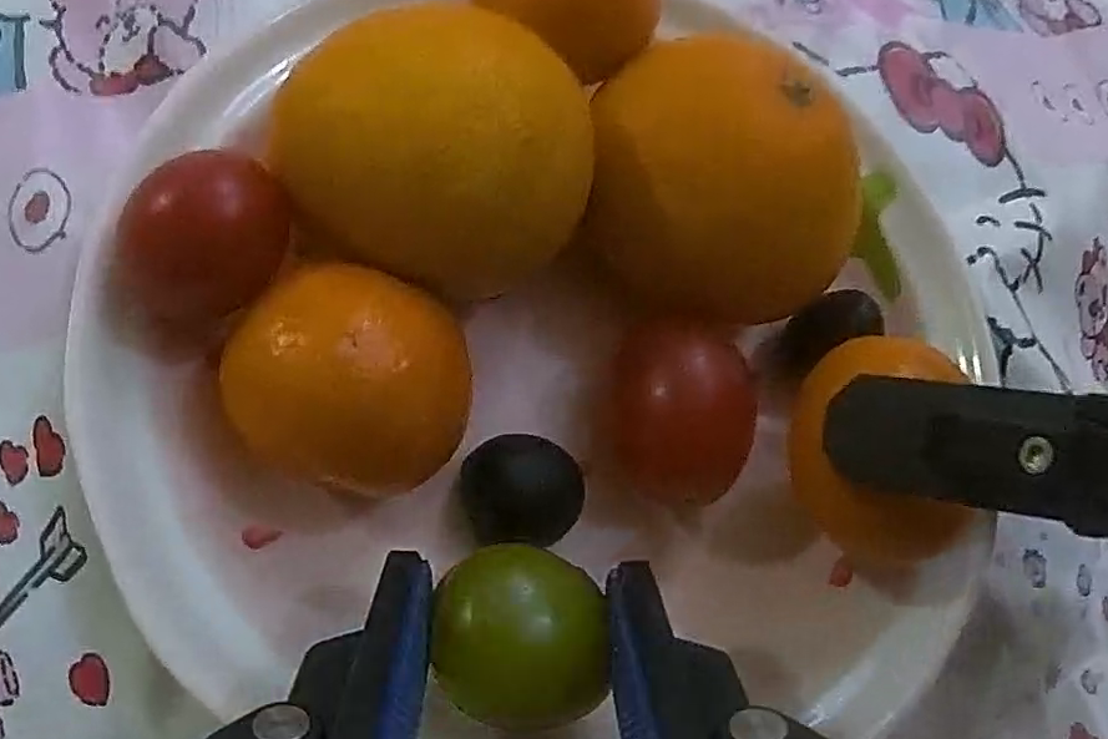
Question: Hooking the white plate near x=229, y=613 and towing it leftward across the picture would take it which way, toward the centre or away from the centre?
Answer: away from the centre

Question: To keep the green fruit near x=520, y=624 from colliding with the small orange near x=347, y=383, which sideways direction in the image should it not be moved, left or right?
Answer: left

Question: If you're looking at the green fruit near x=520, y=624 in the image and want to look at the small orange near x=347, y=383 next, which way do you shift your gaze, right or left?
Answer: left

